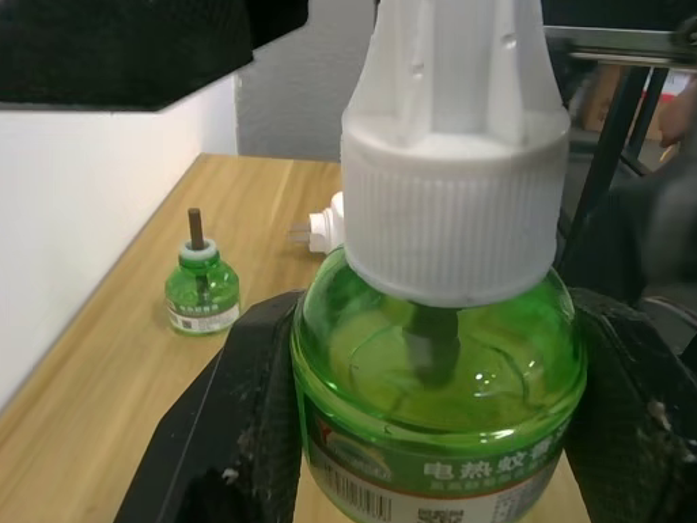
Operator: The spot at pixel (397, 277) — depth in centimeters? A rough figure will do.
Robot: 6
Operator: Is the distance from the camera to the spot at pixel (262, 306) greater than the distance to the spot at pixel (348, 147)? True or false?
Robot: true
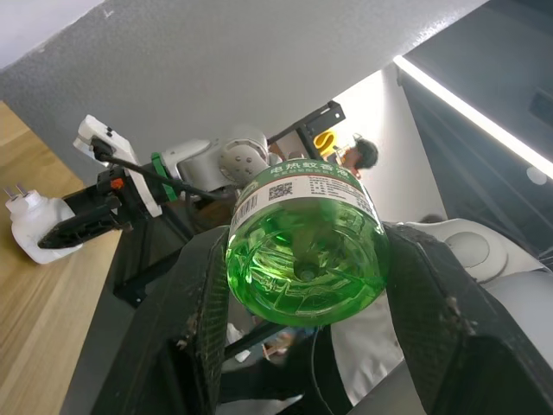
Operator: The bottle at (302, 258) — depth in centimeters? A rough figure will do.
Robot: 9
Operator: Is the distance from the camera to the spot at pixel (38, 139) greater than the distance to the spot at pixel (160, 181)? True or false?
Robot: true
